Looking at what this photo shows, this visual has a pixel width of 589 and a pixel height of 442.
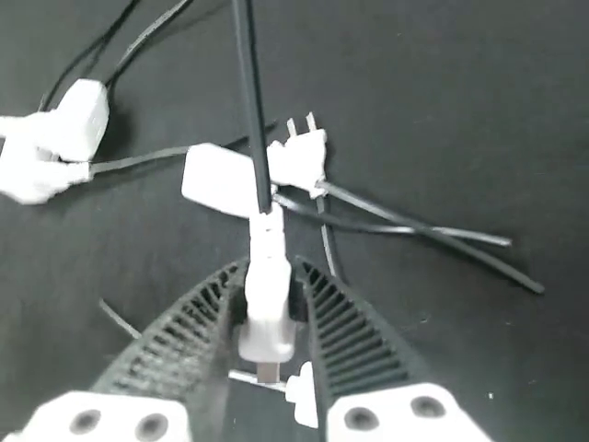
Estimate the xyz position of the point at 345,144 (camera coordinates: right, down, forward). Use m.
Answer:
(0.035, -0.044, 0.260)

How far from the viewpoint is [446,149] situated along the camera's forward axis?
0.245 meters

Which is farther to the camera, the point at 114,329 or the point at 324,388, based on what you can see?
the point at 114,329

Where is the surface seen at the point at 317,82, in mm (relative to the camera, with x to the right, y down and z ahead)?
(19, -88, 280)

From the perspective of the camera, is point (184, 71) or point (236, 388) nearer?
point (236, 388)

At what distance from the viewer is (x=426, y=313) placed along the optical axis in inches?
8.56

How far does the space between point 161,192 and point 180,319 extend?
7.43 inches

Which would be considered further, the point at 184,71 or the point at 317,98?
the point at 184,71

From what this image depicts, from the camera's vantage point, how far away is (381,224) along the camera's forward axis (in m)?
0.238

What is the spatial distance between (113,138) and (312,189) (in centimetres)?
15.3

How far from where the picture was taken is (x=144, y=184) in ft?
0.920

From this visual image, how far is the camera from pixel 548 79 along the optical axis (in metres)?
0.247

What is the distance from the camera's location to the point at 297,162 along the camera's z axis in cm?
25.4

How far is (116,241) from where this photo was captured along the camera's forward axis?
270mm

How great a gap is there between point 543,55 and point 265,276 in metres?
0.238

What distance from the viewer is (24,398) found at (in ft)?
0.812

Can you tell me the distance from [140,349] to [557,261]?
209 mm

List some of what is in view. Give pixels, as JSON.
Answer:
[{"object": "black cord", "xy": [267, 317]}]
